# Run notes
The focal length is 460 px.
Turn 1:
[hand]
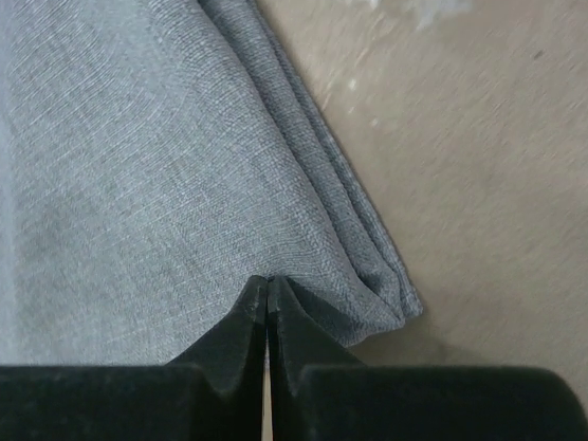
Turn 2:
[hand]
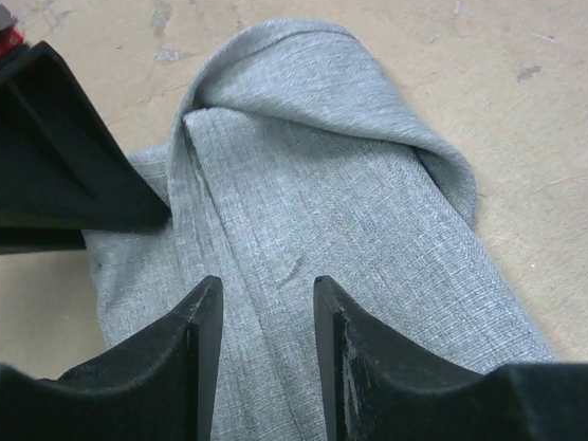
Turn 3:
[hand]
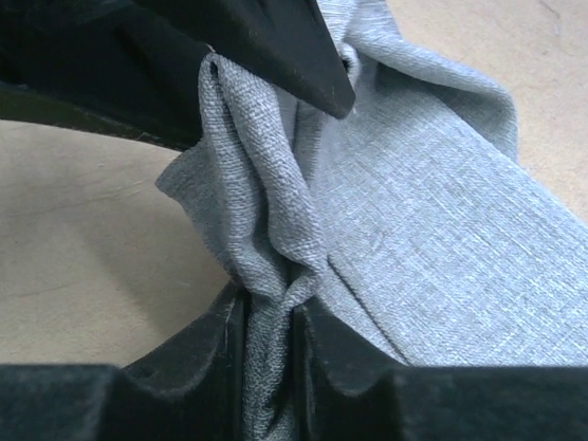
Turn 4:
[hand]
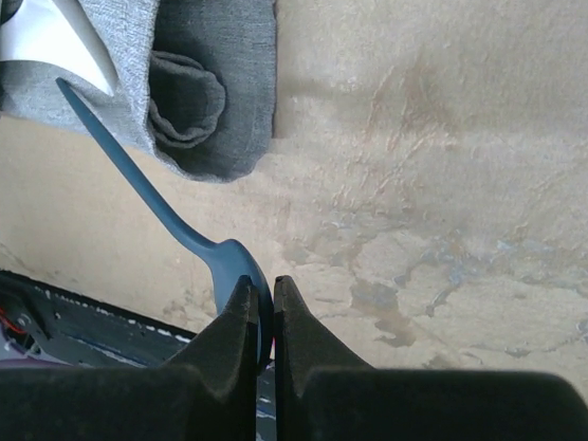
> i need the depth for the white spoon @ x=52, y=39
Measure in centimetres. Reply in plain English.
Roughly 17.8 cm.
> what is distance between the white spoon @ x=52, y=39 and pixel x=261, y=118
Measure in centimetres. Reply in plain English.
8.8 cm or so.
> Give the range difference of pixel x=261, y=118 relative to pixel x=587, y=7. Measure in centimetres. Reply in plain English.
Just about 6.5 cm.
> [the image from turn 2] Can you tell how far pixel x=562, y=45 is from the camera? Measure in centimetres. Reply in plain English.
It's about 20.4 cm away.
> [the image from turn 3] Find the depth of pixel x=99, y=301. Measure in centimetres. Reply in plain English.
The depth is 14.8 cm.
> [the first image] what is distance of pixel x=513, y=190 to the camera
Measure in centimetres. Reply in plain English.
It's about 11.6 cm away.
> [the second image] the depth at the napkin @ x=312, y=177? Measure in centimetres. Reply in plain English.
That's 19.6 cm.
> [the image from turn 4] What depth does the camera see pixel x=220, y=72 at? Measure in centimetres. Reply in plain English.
Roughly 18.8 cm.
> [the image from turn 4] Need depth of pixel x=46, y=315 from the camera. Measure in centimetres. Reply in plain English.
It's 45.2 cm away.
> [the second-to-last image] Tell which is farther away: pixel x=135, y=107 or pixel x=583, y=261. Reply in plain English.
Farther: pixel x=583, y=261
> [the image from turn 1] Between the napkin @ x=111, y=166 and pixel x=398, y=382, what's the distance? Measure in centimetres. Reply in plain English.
Roughly 16.2 cm.
